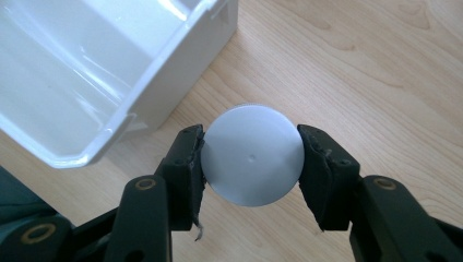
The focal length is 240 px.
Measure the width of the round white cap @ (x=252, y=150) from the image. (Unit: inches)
That'd be about 1.6 inches.
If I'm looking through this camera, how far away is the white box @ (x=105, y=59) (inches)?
That's 10.1 inches.
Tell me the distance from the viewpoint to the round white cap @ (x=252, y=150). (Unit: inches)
Depth: 3.6 inches.
